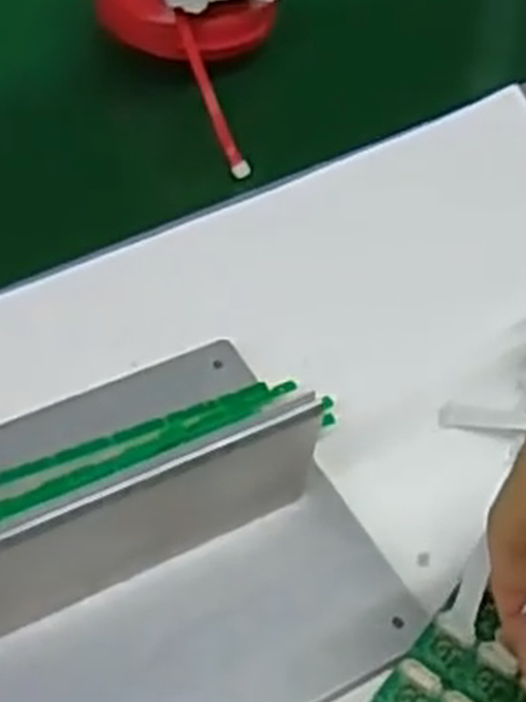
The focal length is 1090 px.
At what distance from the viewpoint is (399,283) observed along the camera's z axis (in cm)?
46.9

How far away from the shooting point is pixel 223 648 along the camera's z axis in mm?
345

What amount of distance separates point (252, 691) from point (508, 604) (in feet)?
0.278

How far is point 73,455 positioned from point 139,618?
66 mm

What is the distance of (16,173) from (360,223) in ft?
2.324

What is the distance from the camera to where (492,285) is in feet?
1.572

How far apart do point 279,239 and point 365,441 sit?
9.9 cm

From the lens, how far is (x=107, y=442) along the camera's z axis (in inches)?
15.14

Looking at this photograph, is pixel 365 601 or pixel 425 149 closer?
pixel 365 601

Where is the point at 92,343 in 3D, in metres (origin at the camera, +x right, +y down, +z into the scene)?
(-0.066, -0.002, 0.423)

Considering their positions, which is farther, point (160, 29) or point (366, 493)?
point (160, 29)

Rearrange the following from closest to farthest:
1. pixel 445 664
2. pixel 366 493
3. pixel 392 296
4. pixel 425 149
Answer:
pixel 445 664 < pixel 366 493 < pixel 392 296 < pixel 425 149

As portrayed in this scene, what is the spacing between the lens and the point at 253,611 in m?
0.353

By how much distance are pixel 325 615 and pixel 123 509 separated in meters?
0.081

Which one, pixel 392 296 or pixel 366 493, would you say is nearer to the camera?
pixel 366 493

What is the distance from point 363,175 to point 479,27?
0.883 meters

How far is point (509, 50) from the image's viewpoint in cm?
134.6

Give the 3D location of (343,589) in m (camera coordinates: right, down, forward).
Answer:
(0.027, 0.080, 0.363)

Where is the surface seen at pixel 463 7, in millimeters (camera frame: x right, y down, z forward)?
(228, -388, 1272)

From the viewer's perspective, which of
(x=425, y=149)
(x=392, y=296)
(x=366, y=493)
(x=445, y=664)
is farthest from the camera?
(x=425, y=149)

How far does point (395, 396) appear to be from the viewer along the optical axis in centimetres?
43.0

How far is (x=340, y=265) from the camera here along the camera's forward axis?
1.529 feet

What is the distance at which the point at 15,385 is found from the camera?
1.334 ft
